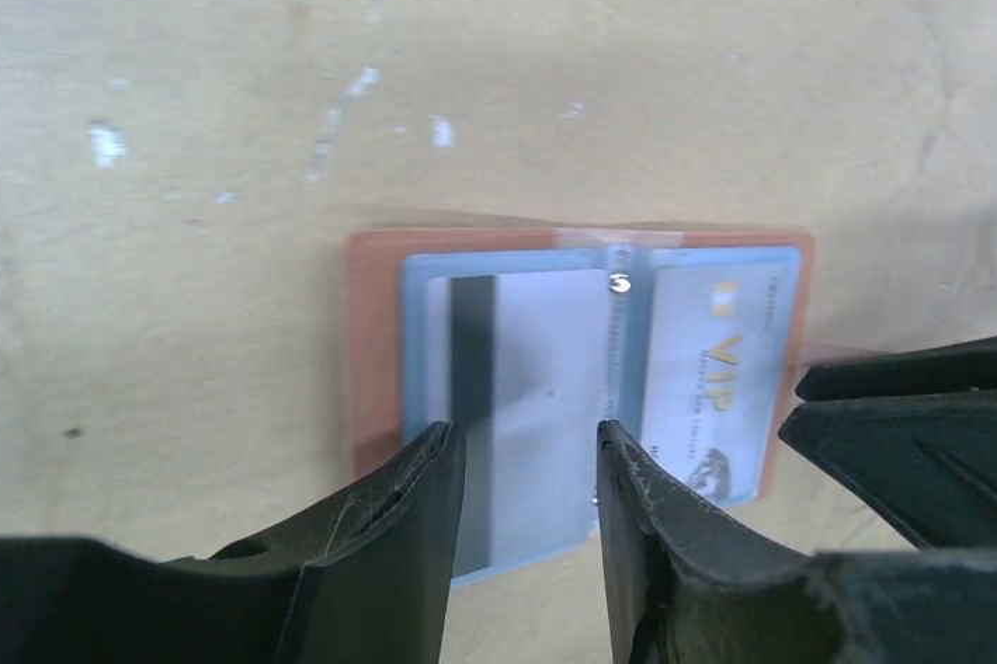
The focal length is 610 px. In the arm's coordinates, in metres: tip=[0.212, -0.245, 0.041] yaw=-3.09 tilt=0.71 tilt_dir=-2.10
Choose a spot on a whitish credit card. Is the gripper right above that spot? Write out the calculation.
Whitish credit card: at (723, 305)
Where the gripper would land: (504, 410)
Error right in the picture ≈ 0.076 m
Error up in the picture ≈ 0.022 m
Picture right, in the arm's axes = (cos(yaw), sin(yaw)) = (cos(-3.09), sin(-3.09)) = (-0.999, -0.052)
Picture up, in the arm's axes = (-sin(yaw), cos(yaw)) = (0.052, -0.999)
Move = error right × picture right + error up × picture up = 0.076 × (-0.999, -0.052) + 0.022 × (0.052, -0.999) = (-0.075, -0.026) m
Goal = tip + move = (0.212, -0.245) + (-0.075, -0.026) = (0.137, -0.271) m
Length of the move = √((-0.075)² + (-0.026)²) = 0.079 m
Lined up (within 0.02 m)? 0.079 ≥ 0.02, so no
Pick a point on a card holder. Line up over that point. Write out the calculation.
Card holder: at (562, 340)
Where the gripper would land: (504, 410)
Error right in the picture ≈ 0.018 m
Error up in the picture ≈ 0.018 m
Picture right, in the arm's axes = (cos(yaw), sin(yaw)) = (cos(-3.09), sin(-3.09)) = (-0.999, -0.052)
Picture up, in the arm's axes = (-sin(yaw), cos(yaw)) = (0.052, -0.999)
Move = error right × picture right + error up × picture up = 0.018 × (-0.999, -0.052) + 0.018 × (0.052, -0.999) = (-0.017, -0.019) m
Goal = tip + move = (0.212, -0.245) + (-0.017, -0.019) = (0.195, -0.264) m
Length of the move = √((-0.017)² + (-0.019)²) = 0.025 m
Lined up to begin with (within 0.02 m)? 0.025 ≥ 0.02, so no
